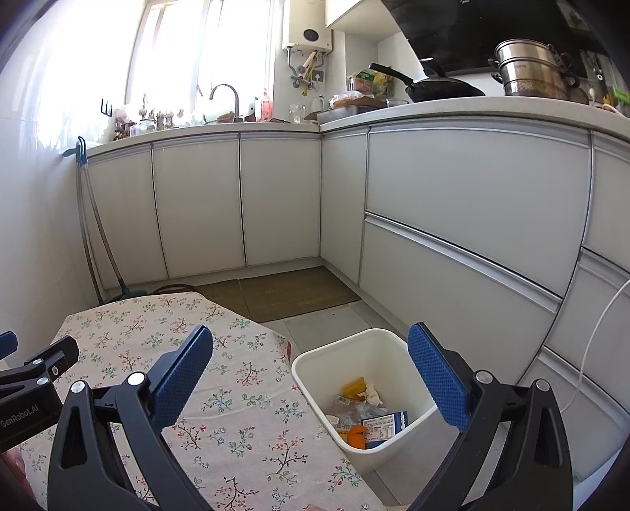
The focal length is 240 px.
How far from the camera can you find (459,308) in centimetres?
53.0

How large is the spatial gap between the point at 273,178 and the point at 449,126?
0.80m

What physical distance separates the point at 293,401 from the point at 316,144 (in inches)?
42.99

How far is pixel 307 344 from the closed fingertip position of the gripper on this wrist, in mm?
719

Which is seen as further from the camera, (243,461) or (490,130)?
(490,130)

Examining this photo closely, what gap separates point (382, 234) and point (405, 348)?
463mm

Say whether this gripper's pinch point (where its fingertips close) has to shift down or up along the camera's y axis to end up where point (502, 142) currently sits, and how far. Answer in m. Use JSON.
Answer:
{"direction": "up", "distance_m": 0.283}

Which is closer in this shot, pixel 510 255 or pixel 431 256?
pixel 510 255

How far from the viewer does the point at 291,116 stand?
1.37m

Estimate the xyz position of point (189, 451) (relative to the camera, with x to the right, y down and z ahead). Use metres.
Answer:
(-0.159, 0.253, 0.215)

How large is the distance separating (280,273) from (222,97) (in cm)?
109.5

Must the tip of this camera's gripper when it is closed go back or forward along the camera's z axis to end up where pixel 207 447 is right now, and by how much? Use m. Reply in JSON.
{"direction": "forward", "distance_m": 0.099}

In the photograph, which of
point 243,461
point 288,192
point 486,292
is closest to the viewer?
point 243,461

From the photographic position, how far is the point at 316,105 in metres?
1.39

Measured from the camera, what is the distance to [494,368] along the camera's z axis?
1.372 ft

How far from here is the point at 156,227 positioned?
92.8cm

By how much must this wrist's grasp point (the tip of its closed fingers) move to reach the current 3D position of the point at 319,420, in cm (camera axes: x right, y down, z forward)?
(1.2, 18.9, 15.9)

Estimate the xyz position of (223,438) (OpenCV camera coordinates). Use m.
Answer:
(-0.117, 0.241, 0.247)

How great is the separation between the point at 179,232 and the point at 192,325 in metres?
0.67

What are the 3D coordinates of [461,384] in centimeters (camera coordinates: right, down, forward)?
(5.0, 4.2, 6.2)

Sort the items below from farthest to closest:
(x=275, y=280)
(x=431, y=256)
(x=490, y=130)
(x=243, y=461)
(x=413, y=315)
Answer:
(x=275, y=280)
(x=413, y=315)
(x=431, y=256)
(x=490, y=130)
(x=243, y=461)

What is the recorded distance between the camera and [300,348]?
0.78 metres

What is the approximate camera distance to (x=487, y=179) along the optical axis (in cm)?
40.7

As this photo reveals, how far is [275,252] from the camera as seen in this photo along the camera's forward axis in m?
1.22

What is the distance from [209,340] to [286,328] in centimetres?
81.0

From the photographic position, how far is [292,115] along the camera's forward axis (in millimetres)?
1365

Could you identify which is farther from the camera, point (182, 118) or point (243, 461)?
point (182, 118)
